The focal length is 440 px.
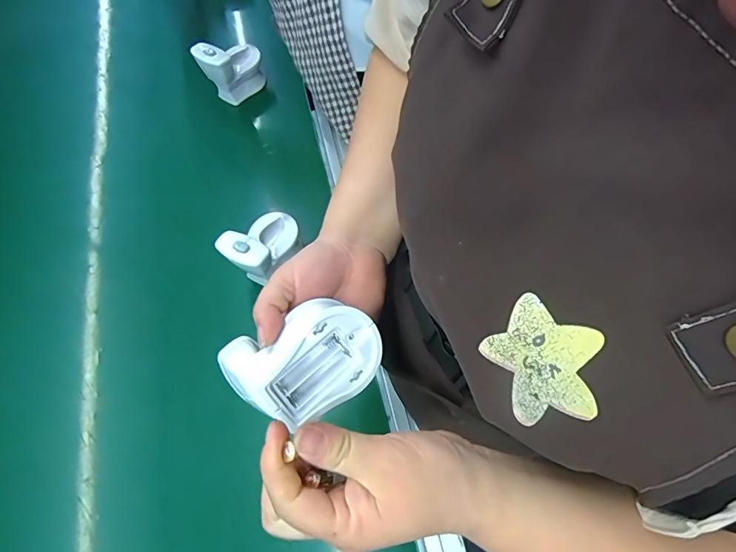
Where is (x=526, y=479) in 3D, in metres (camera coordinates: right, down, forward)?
(0.090, 0.116, 0.253)

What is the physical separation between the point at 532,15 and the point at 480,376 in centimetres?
18.4

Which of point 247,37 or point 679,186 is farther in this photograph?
point 247,37

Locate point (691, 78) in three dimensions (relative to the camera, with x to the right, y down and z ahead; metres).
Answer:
(0.118, -0.072, 0.162)

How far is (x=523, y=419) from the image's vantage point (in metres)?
0.237

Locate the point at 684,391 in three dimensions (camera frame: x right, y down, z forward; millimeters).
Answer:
(127, 46, 179)

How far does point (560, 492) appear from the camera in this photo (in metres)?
0.251

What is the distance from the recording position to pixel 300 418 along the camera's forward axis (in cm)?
29.2

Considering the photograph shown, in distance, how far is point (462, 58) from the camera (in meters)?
0.233

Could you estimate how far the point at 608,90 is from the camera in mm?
184

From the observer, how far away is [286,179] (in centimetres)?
100.2

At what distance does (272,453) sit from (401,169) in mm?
190

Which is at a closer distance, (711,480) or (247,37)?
(711,480)

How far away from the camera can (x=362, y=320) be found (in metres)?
0.309

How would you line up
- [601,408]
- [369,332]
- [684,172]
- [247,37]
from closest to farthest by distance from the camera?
[684,172]
[601,408]
[369,332]
[247,37]

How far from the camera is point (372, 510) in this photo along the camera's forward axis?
0.740 ft

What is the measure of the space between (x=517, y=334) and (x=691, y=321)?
81 mm

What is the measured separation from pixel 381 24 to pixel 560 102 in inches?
8.80

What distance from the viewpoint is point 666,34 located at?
0.164 m

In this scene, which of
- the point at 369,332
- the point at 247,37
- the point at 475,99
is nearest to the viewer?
the point at 475,99

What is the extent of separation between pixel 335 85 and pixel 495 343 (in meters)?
0.527

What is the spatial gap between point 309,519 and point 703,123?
243mm

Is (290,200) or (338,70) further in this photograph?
(290,200)
